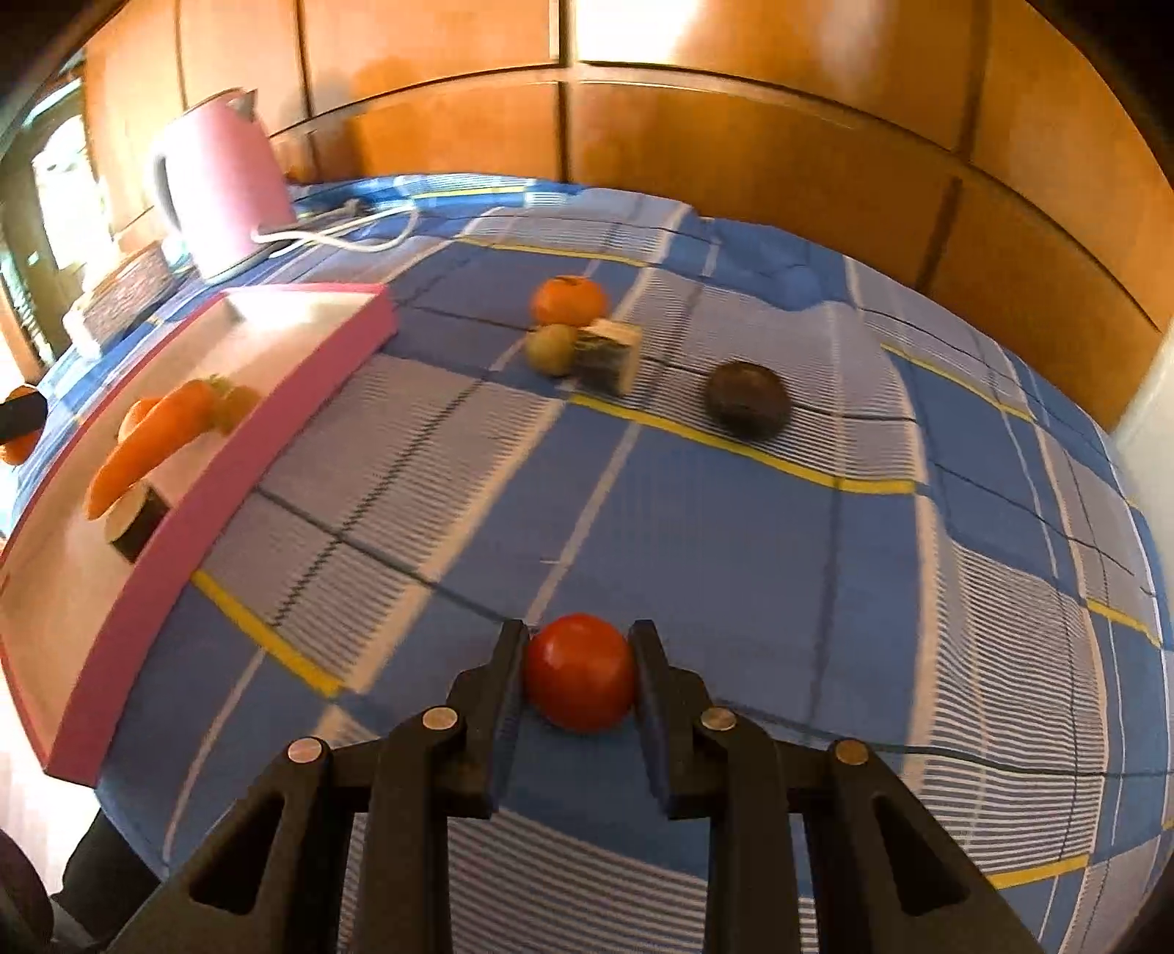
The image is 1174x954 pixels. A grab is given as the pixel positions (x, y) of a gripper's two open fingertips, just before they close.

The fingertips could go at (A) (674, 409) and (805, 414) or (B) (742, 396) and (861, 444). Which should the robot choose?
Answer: A

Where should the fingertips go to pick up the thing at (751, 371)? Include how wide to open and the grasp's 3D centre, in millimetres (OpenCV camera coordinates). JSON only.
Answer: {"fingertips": [[679, 387], [807, 437]], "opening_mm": 64, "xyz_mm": [77, -46, 194]}

